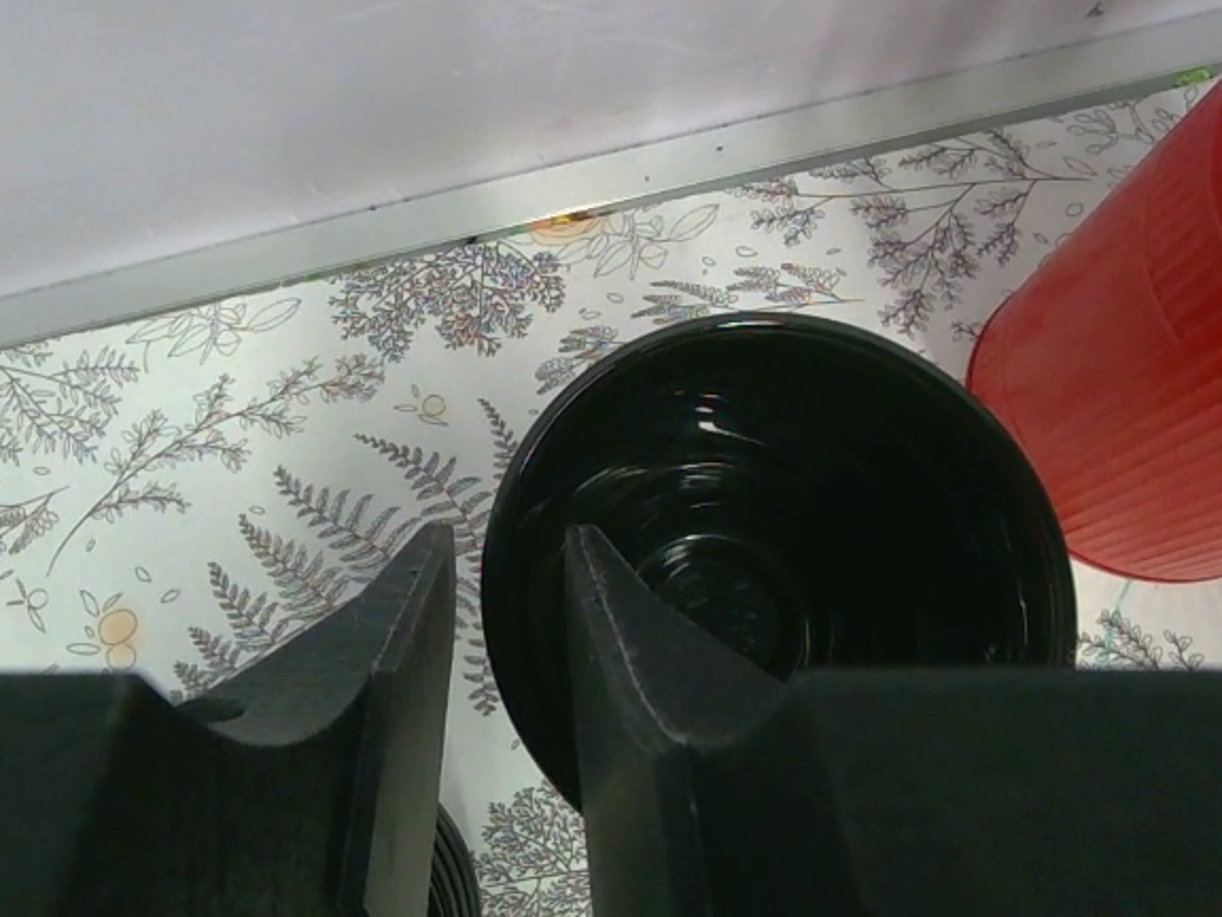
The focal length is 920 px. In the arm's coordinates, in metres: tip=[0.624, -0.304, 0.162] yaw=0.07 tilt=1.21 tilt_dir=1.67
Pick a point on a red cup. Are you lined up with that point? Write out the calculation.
Red cup: at (1193, 374)
Spot straight below the gripper: (513, 532)
Gap right in the picture: about 0.138 m
Gap up in the picture: about 0.038 m
Picture right, in the arm's axes = (cos(yaw), sin(yaw)) = (cos(0.07), sin(0.07)) = (0.998, 0.070)
Picture up, in the arm's axes = (-sin(yaw), cos(yaw)) = (-0.070, 0.998)
Move = gap right * picture right + gap up * picture up = 0.138 * (0.998, 0.070) + 0.038 * (-0.070, 0.998) = (0.135, 0.048) m
New position = tip + move = (0.624, -0.304) + (0.135, 0.048) = (0.759, -0.256) m
Distance to move = sqrt(0.135^2 + 0.048^2) = 0.143 m
Lined up (within 0.02 m)? 0.143 >= 0.02, so no
